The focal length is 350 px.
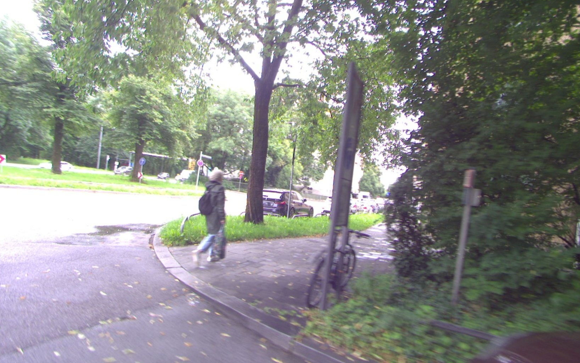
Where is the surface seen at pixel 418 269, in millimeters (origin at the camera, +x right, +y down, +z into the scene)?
(2020, 1326, 5546)

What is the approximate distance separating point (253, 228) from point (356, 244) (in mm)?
5176

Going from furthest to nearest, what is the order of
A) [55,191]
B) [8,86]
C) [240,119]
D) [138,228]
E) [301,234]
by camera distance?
[240,119]
[8,86]
[55,191]
[301,234]
[138,228]

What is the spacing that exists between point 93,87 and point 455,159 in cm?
602

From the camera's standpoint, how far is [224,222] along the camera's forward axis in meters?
5.99

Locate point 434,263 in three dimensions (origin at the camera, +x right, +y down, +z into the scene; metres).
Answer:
(2.47, 1.36, 6.06)

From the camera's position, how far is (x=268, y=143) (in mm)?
10892

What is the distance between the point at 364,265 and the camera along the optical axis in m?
7.60

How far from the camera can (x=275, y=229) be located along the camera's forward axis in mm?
10337

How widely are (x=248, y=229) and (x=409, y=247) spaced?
4.74 m

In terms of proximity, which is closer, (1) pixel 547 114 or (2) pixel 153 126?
(1) pixel 547 114

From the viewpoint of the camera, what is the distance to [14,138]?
5060 centimetres

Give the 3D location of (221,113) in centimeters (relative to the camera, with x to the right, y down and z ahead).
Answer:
(-904, -847, 4581)

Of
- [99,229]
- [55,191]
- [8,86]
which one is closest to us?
[99,229]

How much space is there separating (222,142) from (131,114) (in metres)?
15.7

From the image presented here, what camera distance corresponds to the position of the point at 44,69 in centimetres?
2647

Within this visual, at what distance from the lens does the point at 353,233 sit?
5059 mm

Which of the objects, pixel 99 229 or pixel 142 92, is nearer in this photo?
pixel 99 229

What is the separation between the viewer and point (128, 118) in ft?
99.0

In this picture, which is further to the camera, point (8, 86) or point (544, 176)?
point (8, 86)

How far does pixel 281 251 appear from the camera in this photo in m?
8.00

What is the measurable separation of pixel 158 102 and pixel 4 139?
121 ft

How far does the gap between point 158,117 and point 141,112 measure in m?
1.37
